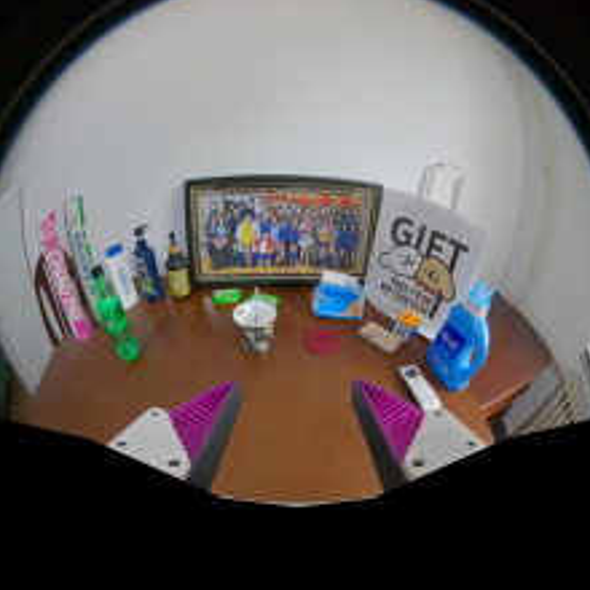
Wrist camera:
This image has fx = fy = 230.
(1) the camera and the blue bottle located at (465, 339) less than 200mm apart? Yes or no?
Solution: no
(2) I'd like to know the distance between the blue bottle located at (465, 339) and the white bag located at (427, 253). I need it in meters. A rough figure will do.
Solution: ~0.23m
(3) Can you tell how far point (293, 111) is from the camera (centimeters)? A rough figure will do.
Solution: ~55cm
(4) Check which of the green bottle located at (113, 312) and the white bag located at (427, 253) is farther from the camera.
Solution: the white bag
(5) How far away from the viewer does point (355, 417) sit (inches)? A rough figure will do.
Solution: ~16in
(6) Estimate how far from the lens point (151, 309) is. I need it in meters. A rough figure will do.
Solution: ~0.63m
